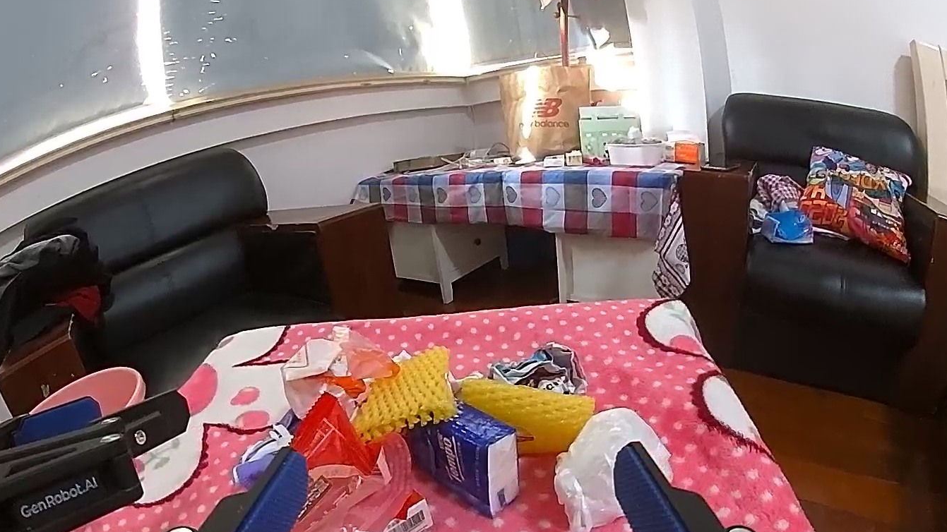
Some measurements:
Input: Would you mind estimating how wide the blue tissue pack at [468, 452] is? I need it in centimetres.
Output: 6.1 cm
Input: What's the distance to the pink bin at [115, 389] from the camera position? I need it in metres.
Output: 0.405 m
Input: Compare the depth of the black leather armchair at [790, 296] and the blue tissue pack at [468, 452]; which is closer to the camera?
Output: The blue tissue pack
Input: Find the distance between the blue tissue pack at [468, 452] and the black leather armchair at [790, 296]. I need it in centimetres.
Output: 99.7 cm
